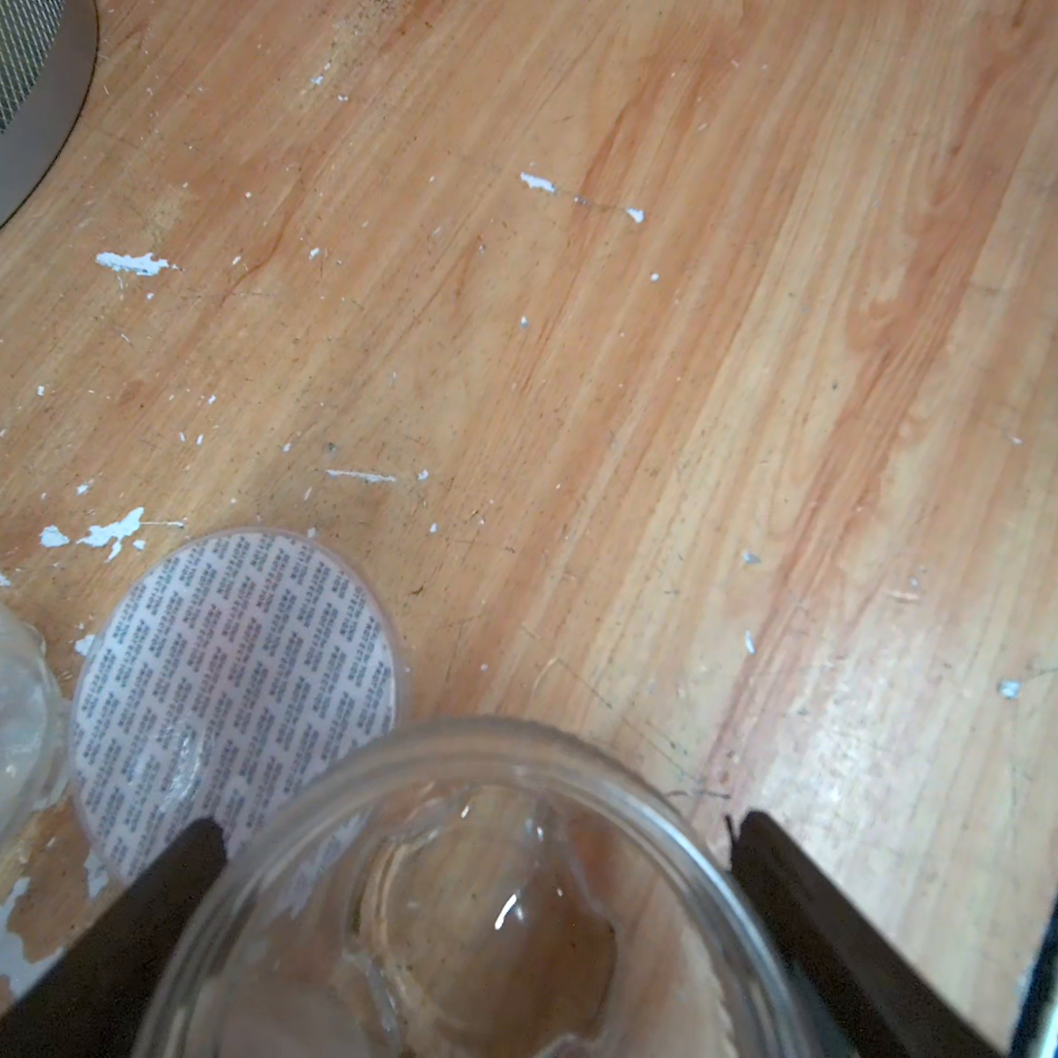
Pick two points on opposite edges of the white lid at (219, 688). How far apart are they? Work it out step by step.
Real size ≈ 8.6 cm
Endpoints: (77, 799), (360, 580)
Apparent size = √((360 − 77)² + (799 − 580)²) = 358 px
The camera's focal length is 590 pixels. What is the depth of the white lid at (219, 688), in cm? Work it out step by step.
Depth = focal length × real size / apparent size = 590 × 8.6 / 358 = 14.2 cm
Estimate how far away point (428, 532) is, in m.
0.16
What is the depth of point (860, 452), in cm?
15.2
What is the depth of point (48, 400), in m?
0.19
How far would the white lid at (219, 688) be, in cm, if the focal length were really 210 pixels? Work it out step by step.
Depth = focal length × real size / apparent size = 210 × 8.6 / 358 = 5.0 cm
